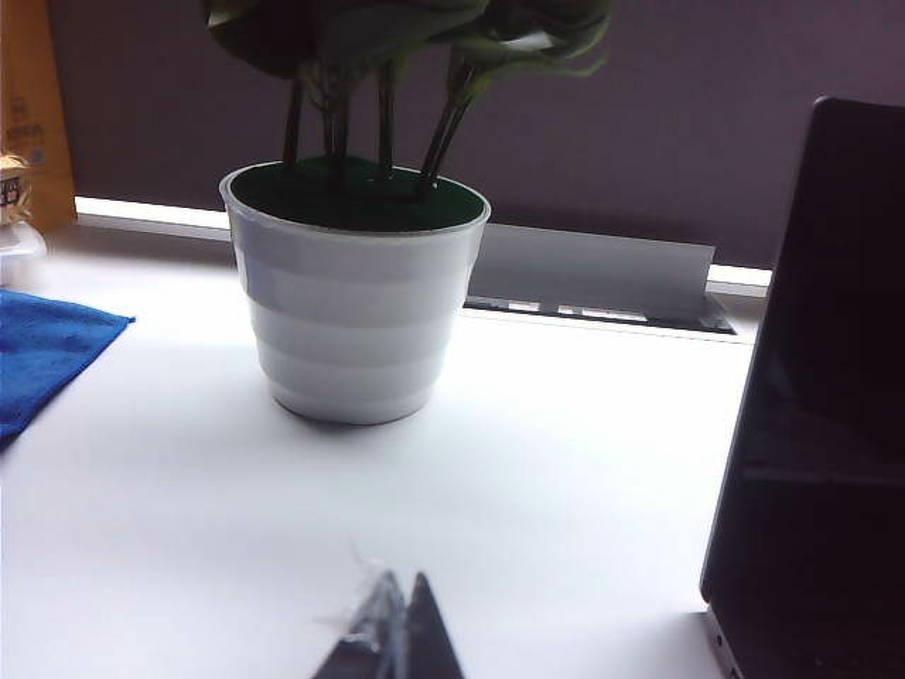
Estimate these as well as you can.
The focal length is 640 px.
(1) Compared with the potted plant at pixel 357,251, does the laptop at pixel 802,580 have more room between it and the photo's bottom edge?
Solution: no
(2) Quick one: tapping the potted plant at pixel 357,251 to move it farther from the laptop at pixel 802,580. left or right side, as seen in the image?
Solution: right
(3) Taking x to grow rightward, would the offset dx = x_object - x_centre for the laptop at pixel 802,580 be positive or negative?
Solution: positive
